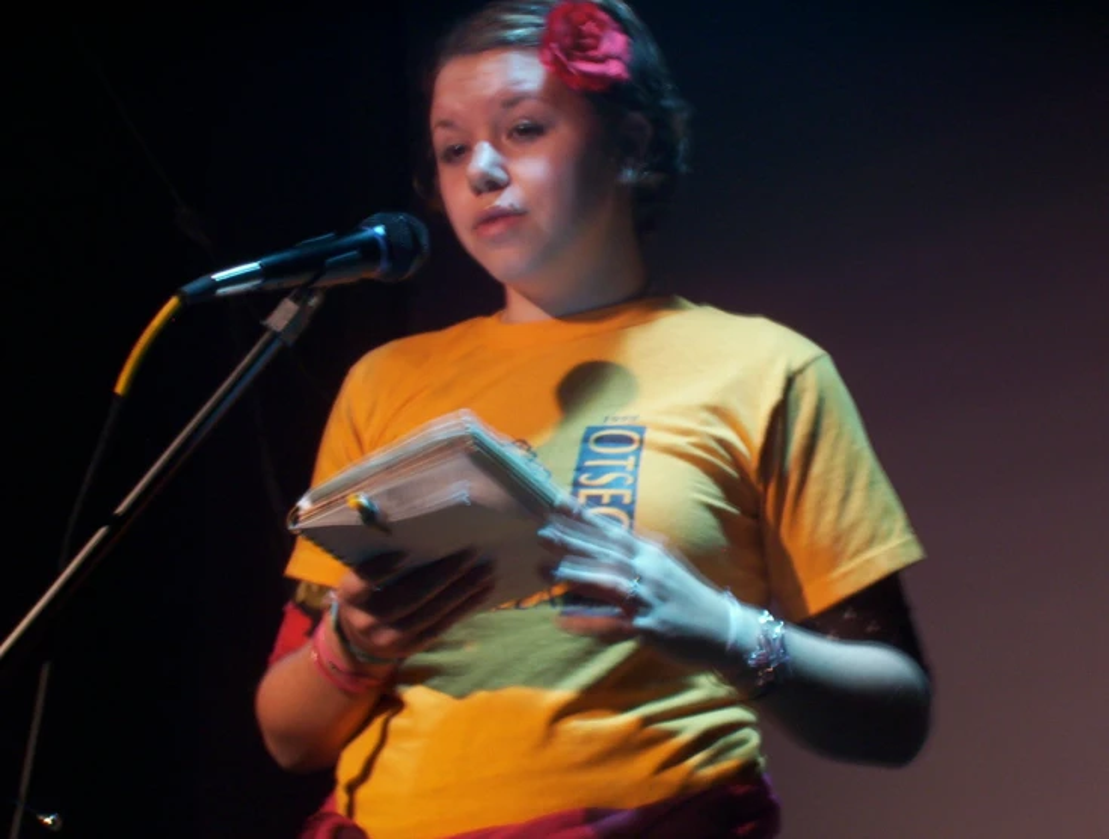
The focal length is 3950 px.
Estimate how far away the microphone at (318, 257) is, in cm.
293.4
